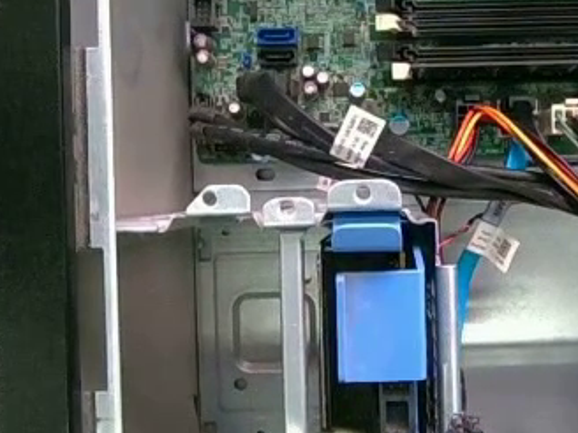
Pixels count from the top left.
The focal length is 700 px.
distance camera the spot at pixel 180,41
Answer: about 294mm
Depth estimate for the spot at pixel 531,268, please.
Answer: about 312mm
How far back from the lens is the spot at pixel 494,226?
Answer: about 261mm
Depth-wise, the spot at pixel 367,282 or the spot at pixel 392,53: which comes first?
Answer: the spot at pixel 367,282
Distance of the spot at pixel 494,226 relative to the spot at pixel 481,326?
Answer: about 74mm
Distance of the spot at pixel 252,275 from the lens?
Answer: about 325mm
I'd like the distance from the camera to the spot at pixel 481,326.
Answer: about 316mm
